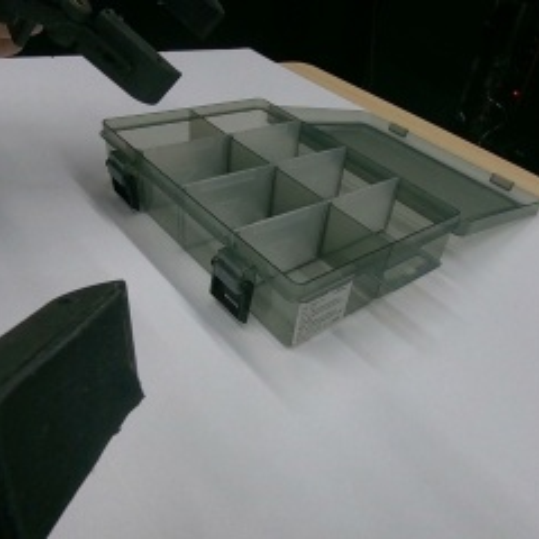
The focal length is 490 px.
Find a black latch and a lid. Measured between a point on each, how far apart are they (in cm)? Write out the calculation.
Black latch: pixel (234, 284), depth ≈ 22.9 cm
Lid: pixel (488, 198), depth ≈ 39.3 cm
Difference across the image ≈ 18.4 cm
Depth difference = 39.3 - 22.9 = 16.4 cm
Total distance = √(difference across the image² + depth difference²) = √(18.4² + 16.4²) = 24.6 cm
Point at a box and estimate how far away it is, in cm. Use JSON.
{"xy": [308, 201], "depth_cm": 28.4}
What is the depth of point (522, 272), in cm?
32.3
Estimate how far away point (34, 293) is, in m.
0.24
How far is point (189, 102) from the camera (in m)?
0.47
